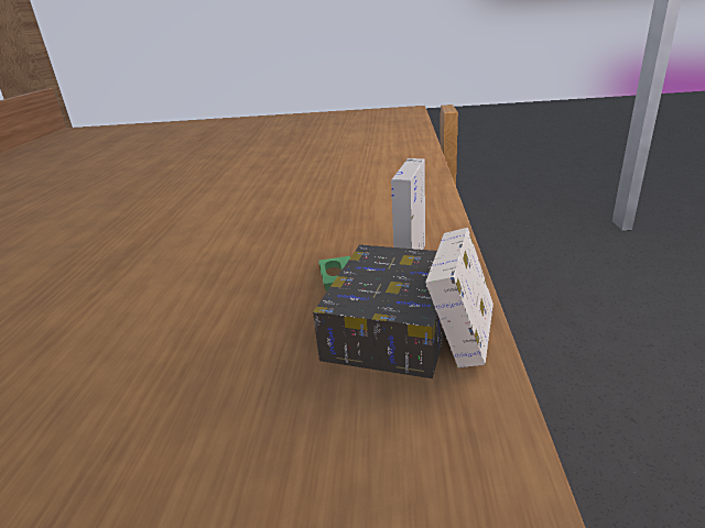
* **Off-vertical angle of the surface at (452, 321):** 0 degrees
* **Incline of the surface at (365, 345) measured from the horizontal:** 90 degrees
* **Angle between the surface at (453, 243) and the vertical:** 71 degrees
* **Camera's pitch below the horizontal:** 28 degrees
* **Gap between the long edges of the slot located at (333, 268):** 2.0 centimetres
